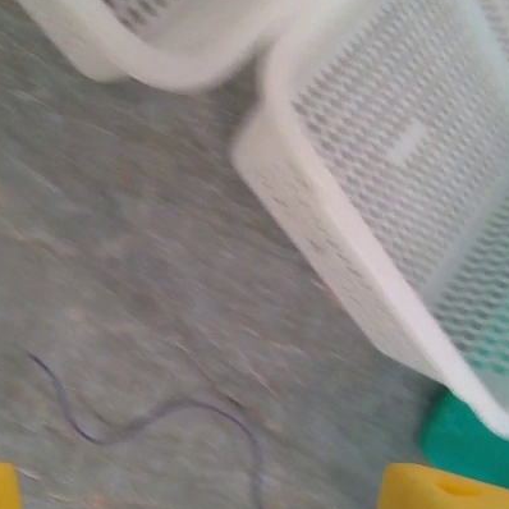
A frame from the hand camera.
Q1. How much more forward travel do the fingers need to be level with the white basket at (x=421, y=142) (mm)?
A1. 339 millimeters

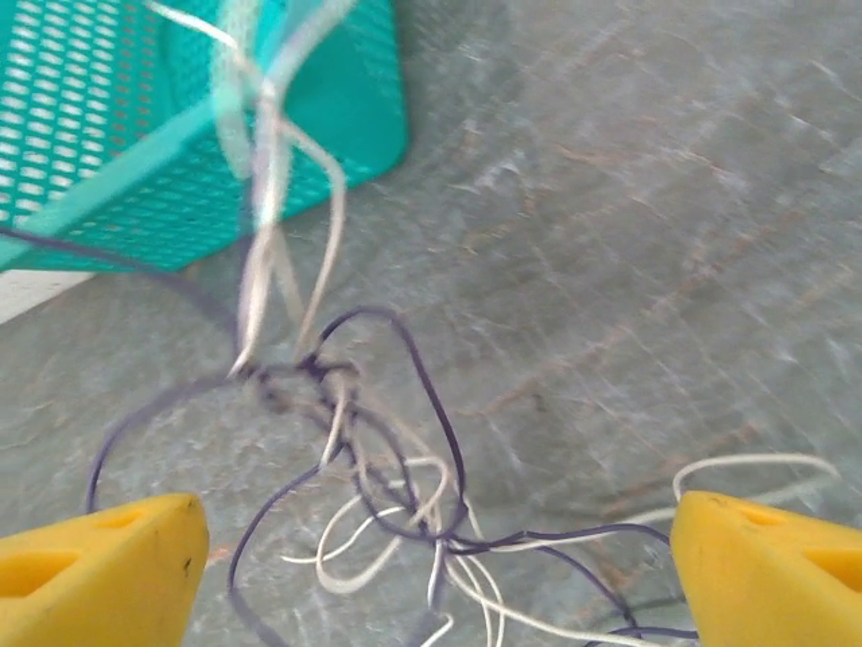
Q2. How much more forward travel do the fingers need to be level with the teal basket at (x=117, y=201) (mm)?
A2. 119 millimeters

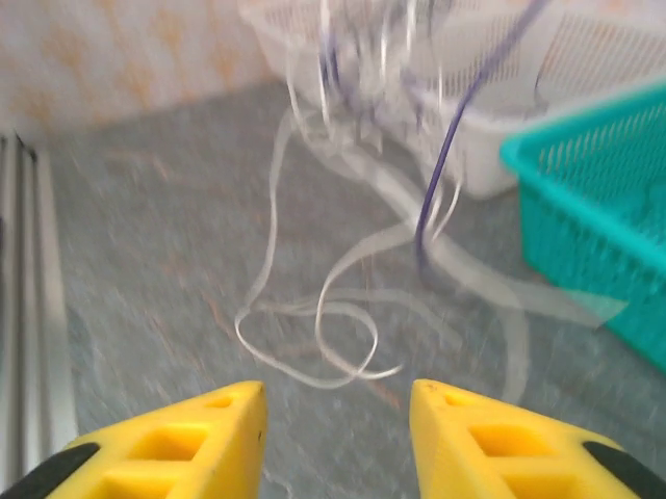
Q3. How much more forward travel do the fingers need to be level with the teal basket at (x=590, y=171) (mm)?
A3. 282 millimeters

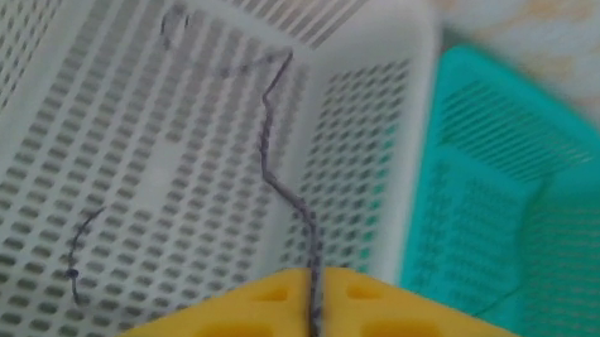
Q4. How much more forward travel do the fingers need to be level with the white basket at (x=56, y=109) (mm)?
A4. 209 millimeters

